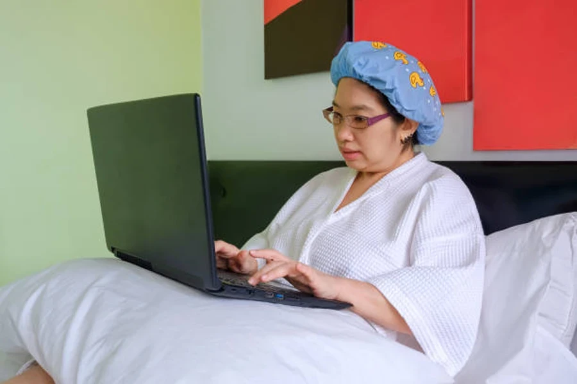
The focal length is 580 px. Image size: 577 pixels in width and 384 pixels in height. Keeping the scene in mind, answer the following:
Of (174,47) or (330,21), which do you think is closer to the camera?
(330,21)

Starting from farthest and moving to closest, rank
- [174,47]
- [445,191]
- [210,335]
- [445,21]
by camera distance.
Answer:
[174,47]
[445,21]
[445,191]
[210,335]

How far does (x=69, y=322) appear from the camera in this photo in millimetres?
901

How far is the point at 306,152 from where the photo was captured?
6.22 ft

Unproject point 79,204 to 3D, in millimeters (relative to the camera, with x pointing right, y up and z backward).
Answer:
(-769, -46, -2129)

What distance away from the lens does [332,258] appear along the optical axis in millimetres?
1166

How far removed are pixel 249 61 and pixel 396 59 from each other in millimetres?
1057

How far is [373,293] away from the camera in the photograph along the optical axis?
994 mm

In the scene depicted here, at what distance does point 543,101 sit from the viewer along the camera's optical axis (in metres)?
1.19

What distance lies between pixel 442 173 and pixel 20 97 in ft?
4.80

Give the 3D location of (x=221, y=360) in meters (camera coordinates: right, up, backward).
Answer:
(-0.08, -0.21, -0.71)

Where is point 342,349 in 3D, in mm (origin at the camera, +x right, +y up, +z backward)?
(73, -213, -784)

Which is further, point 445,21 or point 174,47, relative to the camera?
point 174,47

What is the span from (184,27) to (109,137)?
4.76ft

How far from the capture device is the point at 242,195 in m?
1.93

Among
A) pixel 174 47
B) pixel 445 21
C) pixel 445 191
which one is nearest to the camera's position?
pixel 445 191

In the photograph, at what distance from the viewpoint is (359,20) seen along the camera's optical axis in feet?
5.29

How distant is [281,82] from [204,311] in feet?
4.25

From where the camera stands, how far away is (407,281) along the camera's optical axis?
0.99m

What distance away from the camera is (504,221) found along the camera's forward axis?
1198mm

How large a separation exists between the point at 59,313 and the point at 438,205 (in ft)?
2.29

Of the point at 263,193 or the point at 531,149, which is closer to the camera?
the point at 531,149

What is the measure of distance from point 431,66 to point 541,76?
29 centimetres
